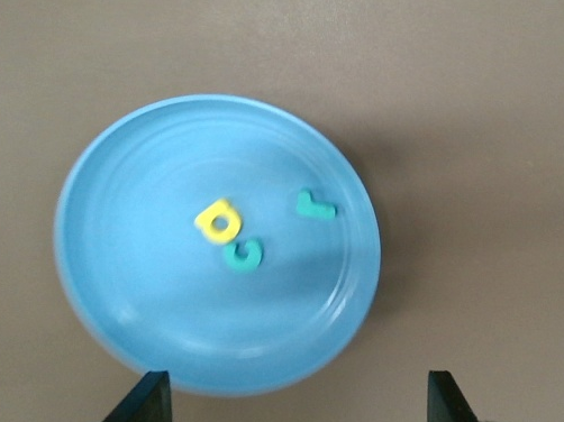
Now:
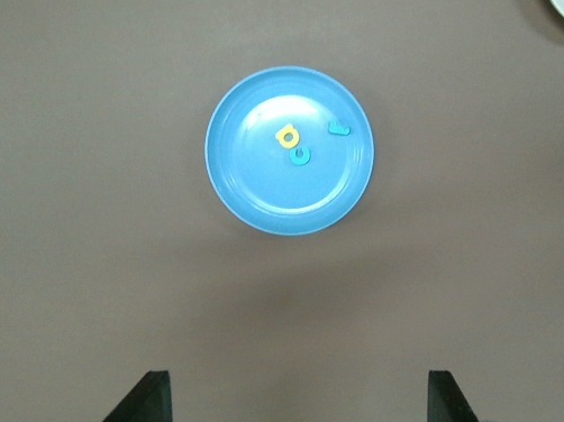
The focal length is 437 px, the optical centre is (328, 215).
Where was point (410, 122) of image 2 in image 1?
[454, 192]
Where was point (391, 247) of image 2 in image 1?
[411, 401]
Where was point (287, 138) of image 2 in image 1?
[217, 225]
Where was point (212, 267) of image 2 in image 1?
out of view
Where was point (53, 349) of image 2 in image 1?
out of view
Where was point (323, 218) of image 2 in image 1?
[287, 366]
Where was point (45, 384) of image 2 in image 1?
out of view
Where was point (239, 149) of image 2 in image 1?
[128, 246]
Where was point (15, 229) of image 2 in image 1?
out of view
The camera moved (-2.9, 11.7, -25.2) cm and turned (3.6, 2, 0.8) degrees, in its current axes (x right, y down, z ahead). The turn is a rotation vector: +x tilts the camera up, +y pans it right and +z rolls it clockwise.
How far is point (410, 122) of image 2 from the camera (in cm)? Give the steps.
In image 1: (454, 192)
Lens distortion: small
Without the rotation = (454, 192) rotated by (-3.6, -2, -0.8) degrees = (437, 218)
Disparity in y = 218 - 122 = 96 px
Pixels from centre = 218 - 215 = 3 px
Depth = (focal length × move down - pixels from centre × move ahead) / disparity = (437 × 11.7 - 3 × (-25.2)) / 96 = (5112.9 - (-75.6)) / 96 = 5188.5 / 96 = 54.0 cm
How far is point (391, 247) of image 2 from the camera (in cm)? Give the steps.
In image 1: (411, 401)
Lens distortion: small
Without the rotation = (411, 401) rotated by (-3.6, -2, -0.8) degrees = (400, 432)
Disparity in y = 432 - 247 = 185 px
Pixels from centre = 432 - 215 = 217 px
Depth = (focal length × move down - pixels from centre × move ahead) / disparity = (437 × 11.7 - 217 × (-25.2)) / 185 = (5112.9 - (-5468.4)) / 185 = 10581.3 / 185 = 57.2 cm
